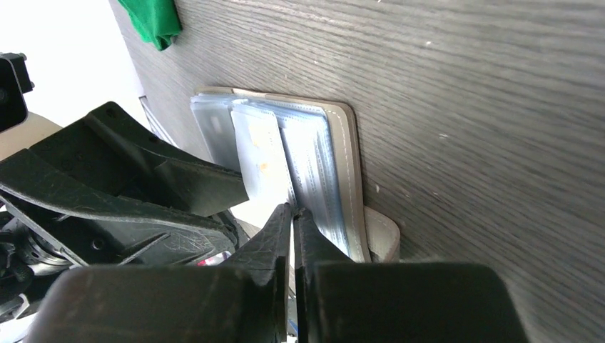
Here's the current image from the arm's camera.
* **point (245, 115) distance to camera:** 6.2 inches
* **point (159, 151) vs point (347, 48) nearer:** point (347, 48)
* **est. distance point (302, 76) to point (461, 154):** 2.7 inches
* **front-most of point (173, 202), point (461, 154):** point (461, 154)
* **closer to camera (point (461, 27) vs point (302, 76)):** point (461, 27)
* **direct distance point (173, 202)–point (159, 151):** 1.5 inches
